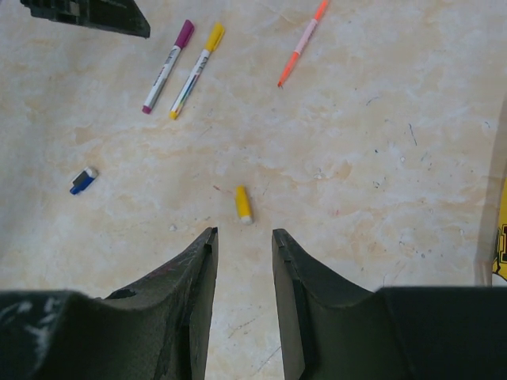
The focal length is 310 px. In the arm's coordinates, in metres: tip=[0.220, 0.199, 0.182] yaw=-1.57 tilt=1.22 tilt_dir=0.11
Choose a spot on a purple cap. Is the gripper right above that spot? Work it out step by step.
Purple cap: pixel (187, 29)
Going straight down, the gripper lands at: (295, 268)
Error right in the image ≈ -0.131 m
Error up in the image ≈ 0.313 m
Image right, in the arm's axes = (cos(yaw), sin(yaw)) = (cos(-1.57), sin(-1.57)) = (0.001, -1.000)
Image up, in the arm's axes = (-sin(yaw), cos(yaw)) = (1.000, 0.001)
Move = error right × image right + error up × image up = -0.131 × (0.001, -1.000) + 0.313 × (1.000, 0.001) = (0.313, 0.131) m
Goal = tip + move = (0.220, 0.199) + (0.313, 0.131) = (0.533, 0.330) m
Length of the move = √(0.313² + 0.131²) = 0.339 m
Lined up (within 0.02 m)? 0.339 ≥ 0.02, so no
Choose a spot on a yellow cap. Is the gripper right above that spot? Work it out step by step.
Yellow cap: pixel (217, 33)
Going straight down, the gripper lands at: (295, 268)
Error right in the image ≈ -0.087 m
Error up in the image ≈ 0.296 m
Image right, in the arm's axes = (cos(yaw), sin(yaw)) = (cos(-1.57), sin(-1.57)) = (0.001, -1.000)
Image up, in the arm's axes = (-sin(yaw), cos(yaw)) = (1.000, 0.001)
Move = error right × image right + error up × image up = -0.087 × (0.001, -1.000) + 0.296 × (1.000, 0.001) = (0.296, 0.087) m
Goal = tip + move = (0.220, 0.199) + (0.296, 0.087) = (0.516, 0.286) m
Length of the move = √(0.296² + 0.087²) = 0.309 m
Lined up (within 0.02 m)? 0.309 ≥ 0.02, so no
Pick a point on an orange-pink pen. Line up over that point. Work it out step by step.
Orange-pink pen: pixel (310, 28)
Going straight down, the gripper lands at: (295, 268)
Error right in the image ≈ 0.031 m
Error up in the image ≈ 0.277 m
Image right, in the arm's axes = (cos(yaw), sin(yaw)) = (cos(-1.57), sin(-1.57)) = (0.001, -1.000)
Image up, in the arm's axes = (-sin(yaw), cos(yaw)) = (1.000, 0.001)
Move = error right × image right + error up × image up = 0.031 × (0.001, -1.000) + 0.277 × (1.000, 0.001) = (0.277, -0.031) m
Goal = tip + move = (0.220, 0.199) + (0.277, -0.031) = (0.497, 0.168) m
Length of the move = √(0.277² + (-0.031)²) = 0.279 m
Lined up already (within 0.02 m)? 0.279 ≥ 0.02, so no
